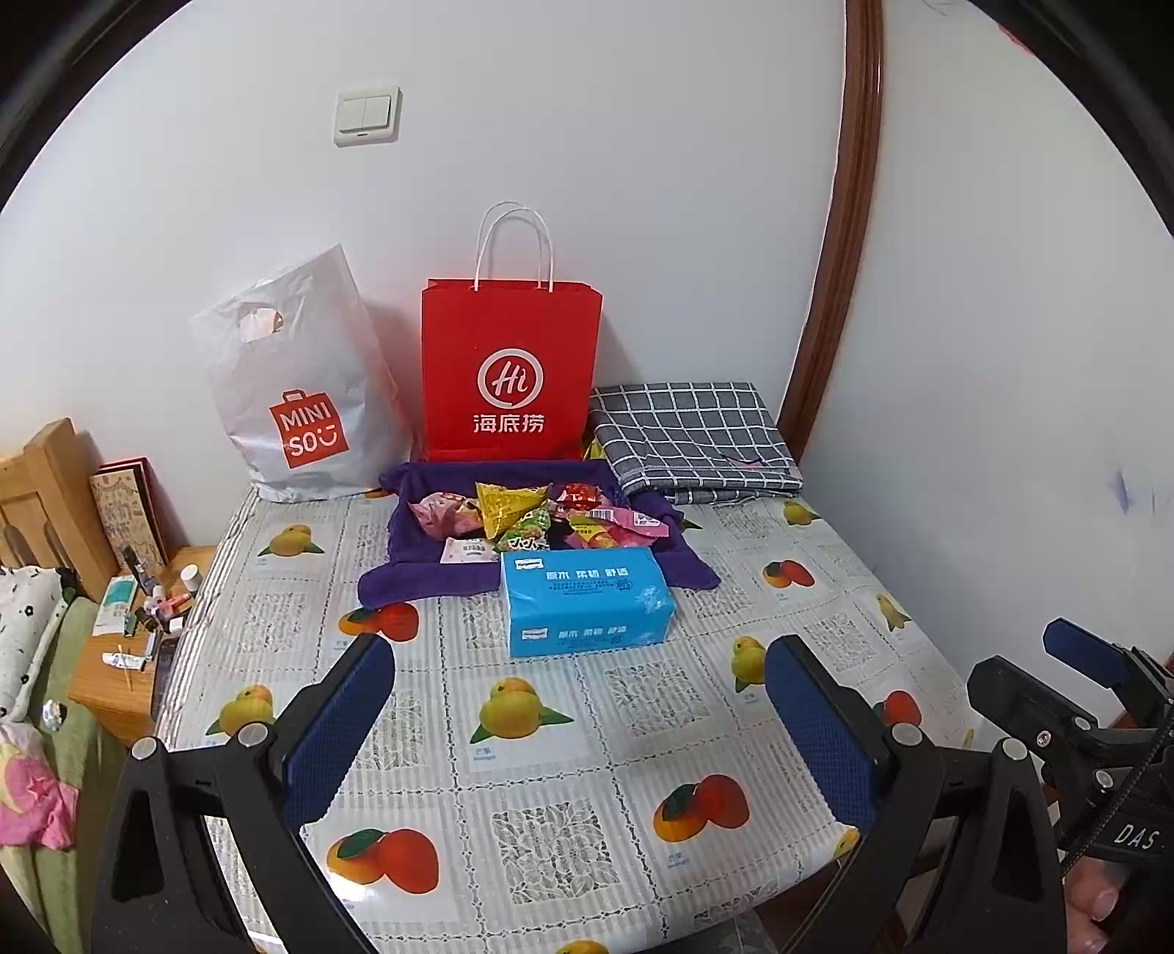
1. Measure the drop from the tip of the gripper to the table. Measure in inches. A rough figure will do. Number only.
10
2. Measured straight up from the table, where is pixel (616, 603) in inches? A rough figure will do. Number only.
2
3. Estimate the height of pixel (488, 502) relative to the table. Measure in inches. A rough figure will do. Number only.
2
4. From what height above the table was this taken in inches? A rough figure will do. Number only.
14
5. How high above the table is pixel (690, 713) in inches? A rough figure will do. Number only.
0
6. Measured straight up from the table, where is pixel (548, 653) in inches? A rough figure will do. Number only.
0
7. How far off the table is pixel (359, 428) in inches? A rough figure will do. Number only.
4
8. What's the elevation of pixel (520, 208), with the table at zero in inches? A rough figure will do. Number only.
15
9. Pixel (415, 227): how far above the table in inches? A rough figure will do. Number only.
14
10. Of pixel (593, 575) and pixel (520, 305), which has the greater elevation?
pixel (520, 305)
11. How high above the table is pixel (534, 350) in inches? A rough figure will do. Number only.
8
